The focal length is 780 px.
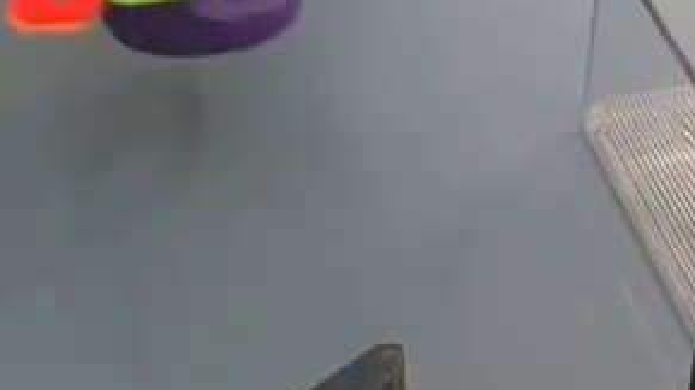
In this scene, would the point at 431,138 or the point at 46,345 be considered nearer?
the point at 46,345

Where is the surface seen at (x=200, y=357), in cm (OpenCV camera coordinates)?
(-5.0, 5.8, 28.7)

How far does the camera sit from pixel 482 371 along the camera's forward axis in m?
0.276

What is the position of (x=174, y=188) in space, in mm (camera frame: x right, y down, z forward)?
(-68, -2, 337)

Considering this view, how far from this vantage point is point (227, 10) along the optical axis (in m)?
0.283

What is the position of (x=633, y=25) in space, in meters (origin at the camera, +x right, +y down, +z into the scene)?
(0.113, -0.068, 0.303)

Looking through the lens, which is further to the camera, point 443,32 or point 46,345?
point 443,32

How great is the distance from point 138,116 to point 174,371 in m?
0.127

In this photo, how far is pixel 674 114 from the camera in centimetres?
35.2

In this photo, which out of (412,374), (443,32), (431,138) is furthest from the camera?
(443,32)

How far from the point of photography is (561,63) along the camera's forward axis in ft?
1.239

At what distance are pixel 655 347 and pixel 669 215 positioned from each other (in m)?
0.065

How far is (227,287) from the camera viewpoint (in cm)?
30.5

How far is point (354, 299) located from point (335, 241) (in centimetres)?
2.8

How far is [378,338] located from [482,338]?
0.038 m

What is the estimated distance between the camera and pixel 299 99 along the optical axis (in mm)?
367

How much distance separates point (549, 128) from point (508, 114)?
2.0cm

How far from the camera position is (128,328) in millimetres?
296

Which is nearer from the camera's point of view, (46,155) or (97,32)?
(46,155)

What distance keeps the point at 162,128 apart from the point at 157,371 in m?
0.116

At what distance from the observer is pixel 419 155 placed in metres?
0.344

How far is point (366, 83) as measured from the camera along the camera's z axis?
373 millimetres

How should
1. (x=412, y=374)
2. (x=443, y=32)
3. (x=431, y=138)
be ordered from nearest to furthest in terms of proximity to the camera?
(x=412, y=374)
(x=431, y=138)
(x=443, y=32)
